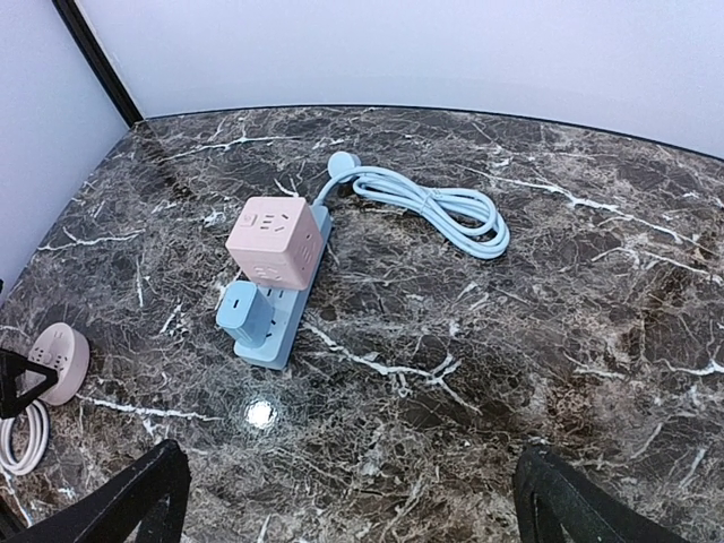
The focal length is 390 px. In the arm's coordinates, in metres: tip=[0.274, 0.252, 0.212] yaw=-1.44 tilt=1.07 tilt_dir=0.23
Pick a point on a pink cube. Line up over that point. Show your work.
Pink cube: at (275, 243)
Where the gripper would land: (404, 496)
Gap right in the image ≈ -0.085 m
Gap up in the image ≈ 0.183 m
Image right, in the arm's axes = (cos(yaw), sin(yaw)) = (cos(-1.44), sin(-1.44)) = (0.130, -0.991)
Image up, in the arm's axes = (-sin(yaw), cos(yaw)) = (0.991, 0.130)
Move = gap right × image right + gap up × image up = -0.085 × (0.130, -0.991) + 0.183 × (0.991, 0.130) = (0.170, 0.108) m
New position = tip + move = (0.274, 0.252) + (0.170, 0.108) = (0.444, 0.360) m
Length of the move = √(0.170² + 0.108²) = 0.201 m
Lined up before moving (within 0.02 m)? 0.201 ≥ 0.02, so no
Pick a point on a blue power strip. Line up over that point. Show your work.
Blue power strip: at (260, 316)
Where the gripper would land: (404, 496)
Gap right in the image ≈ -0.108 m
Gap up in the image ≈ 0.140 m
Image right, in the arm's axes = (cos(yaw), sin(yaw)) = (cos(-1.44), sin(-1.44)) = (0.130, -0.991)
Image up, in the arm's axes = (-sin(yaw), cos(yaw)) = (0.991, 0.130)
Move = gap right × image right + gap up × image up = -0.108 × (0.130, -0.991) + 0.140 × (0.991, 0.130) = (0.125, 0.125) m
New position = tip + move = (0.274, 0.252) + (0.125, 0.125) = (0.399, 0.377) m
Length of the move = √(0.125² + 0.125²) = 0.177 m
Lined up before moving (within 0.02 m)? 0.177 ≥ 0.02, so no
